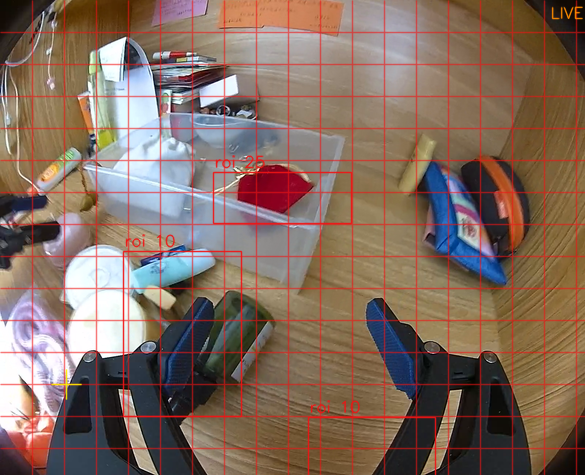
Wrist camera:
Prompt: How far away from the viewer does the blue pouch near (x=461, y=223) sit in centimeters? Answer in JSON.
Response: {"estimate_cm": 19.2}

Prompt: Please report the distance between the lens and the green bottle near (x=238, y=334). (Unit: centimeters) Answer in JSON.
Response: {"estimate_cm": 11.9}

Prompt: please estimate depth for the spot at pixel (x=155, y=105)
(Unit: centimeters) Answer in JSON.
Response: {"estimate_cm": 25.3}

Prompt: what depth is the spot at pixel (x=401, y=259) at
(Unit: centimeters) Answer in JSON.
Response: {"estimate_cm": 22.8}

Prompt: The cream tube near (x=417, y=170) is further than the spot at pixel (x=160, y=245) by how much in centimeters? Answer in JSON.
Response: {"estimate_cm": 8.8}

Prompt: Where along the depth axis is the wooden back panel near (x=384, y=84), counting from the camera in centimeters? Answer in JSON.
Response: {"estimate_cm": 25.4}

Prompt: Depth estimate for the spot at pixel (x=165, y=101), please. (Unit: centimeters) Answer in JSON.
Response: {"estimate_cm": 25.8}

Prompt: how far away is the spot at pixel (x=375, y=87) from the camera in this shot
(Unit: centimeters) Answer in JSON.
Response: {"estimate_cm": 26.3}

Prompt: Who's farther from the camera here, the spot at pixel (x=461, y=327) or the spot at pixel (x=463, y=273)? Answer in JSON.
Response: {"estimate": "spot at pixel (x=463, y=273)"}

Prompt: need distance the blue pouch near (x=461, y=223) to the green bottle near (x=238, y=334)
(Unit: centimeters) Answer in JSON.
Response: {"estimate_cm": 23.9}

